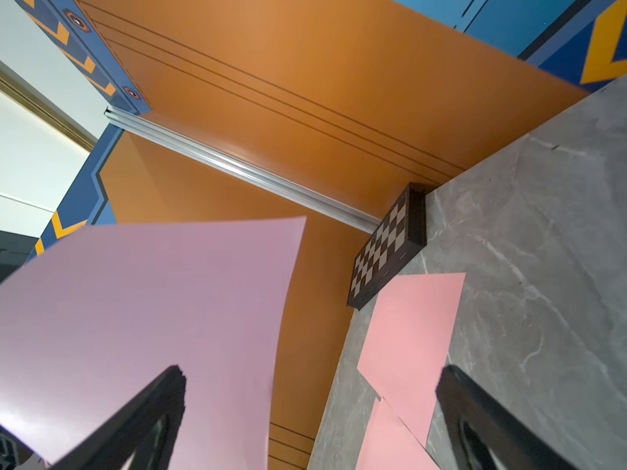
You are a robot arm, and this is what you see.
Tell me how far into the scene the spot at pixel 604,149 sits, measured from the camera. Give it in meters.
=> Approximately 0.241 meters
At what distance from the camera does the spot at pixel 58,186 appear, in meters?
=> Approximately 1.928 meters
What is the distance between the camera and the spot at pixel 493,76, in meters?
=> Approximately 0.316 meters
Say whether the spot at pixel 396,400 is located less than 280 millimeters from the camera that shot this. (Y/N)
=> N
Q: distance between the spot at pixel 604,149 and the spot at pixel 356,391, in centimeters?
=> Approximately 54.3 centimeters
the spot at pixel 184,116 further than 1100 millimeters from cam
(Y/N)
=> N
